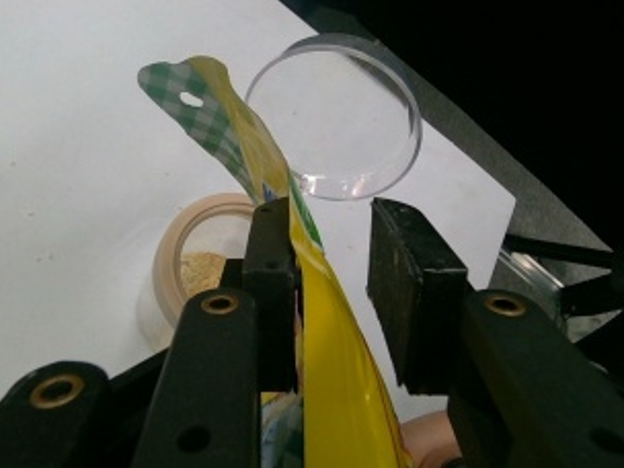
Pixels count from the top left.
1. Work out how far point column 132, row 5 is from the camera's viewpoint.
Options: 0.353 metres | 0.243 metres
0.353 metres
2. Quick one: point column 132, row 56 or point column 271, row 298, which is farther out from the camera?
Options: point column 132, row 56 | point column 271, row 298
point column 132, row 56
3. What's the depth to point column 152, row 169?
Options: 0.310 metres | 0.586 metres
0.310 metres
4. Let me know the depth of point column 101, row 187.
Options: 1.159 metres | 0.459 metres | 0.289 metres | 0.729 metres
0.289 metres
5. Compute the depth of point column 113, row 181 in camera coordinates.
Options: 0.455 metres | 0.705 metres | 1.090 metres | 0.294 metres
0.294 metres
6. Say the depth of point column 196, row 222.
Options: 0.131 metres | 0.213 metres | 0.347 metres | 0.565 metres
0.213 metres
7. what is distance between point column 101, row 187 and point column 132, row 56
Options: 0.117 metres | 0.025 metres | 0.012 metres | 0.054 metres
0.117 metres
